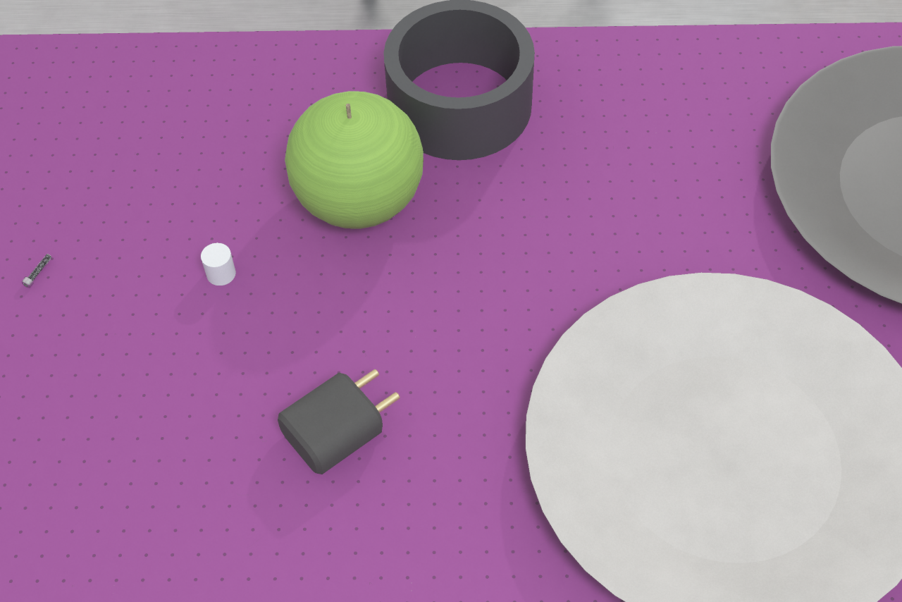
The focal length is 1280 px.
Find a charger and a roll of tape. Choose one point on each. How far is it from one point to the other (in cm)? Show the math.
Charger: pixel (332, 421), depth ≈ 68.1 cm
Roll of tape: pixel (465, 44), depth ≈ 84.5 cm
Difference across the image ≈ 24.5 cm
Depth difference = 84.5 - 68.1 = 16.4 cm
Straight-line distance = √(difference across the image² + depth difference²) = √(24.5² + 16.4²) = 29.5 cm
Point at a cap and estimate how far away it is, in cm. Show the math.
Location: (218, 263)
Edge pixels: (212, 244), (224, 284)
Apparent span = √((224 - 212)² + (284 - 244)²) = 42 px
Actual span ≈ 2.5 cm
Depth = focal length · actual span / apparent span = 1280 · 2.5 / 42 = 76.2 cm
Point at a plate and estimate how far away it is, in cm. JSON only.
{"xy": [721, 445], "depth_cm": 69.3}
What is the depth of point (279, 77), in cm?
85.5
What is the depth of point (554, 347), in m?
0.709
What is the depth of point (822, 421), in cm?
70.0
